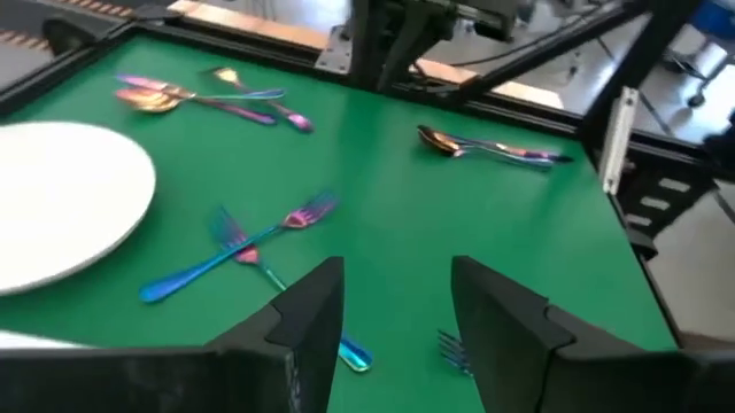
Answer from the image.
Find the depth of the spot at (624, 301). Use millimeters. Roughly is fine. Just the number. 383
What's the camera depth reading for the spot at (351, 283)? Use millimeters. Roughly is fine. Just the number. 341
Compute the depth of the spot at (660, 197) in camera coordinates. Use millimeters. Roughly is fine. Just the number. 633
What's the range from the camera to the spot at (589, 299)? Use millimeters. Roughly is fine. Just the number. 377
